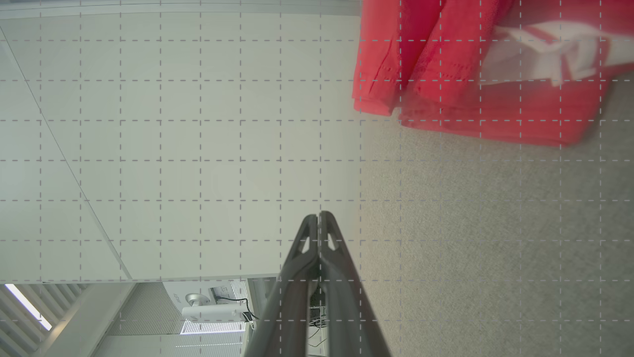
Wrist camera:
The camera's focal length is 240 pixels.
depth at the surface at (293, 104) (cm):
75.2
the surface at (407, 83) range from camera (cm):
13.8
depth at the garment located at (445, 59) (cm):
12.0
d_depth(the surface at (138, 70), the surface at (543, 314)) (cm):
53.4
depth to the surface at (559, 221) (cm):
12.2
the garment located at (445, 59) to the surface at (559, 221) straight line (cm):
10.3
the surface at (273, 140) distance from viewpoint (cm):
80.4
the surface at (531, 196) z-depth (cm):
13.5
